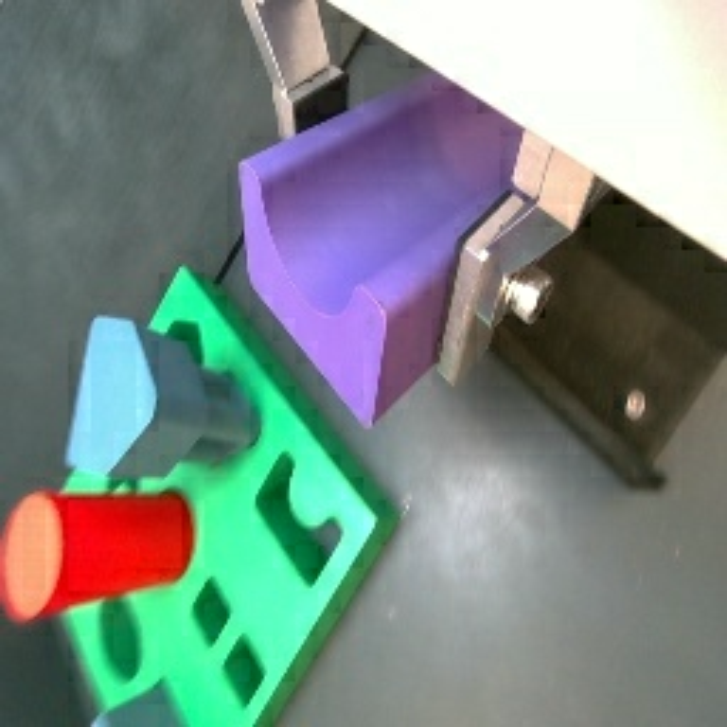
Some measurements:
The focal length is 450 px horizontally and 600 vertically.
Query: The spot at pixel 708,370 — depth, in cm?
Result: Roughly 25.3 cm
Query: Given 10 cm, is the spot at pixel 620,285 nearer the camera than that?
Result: No
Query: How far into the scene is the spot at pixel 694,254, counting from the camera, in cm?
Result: Roughly 24.7 cm
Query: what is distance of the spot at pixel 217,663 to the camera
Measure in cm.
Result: Roughly 30.3 cm
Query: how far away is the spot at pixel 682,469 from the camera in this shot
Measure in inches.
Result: Roughly 10.1 in
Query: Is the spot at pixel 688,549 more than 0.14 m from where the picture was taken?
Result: Yes
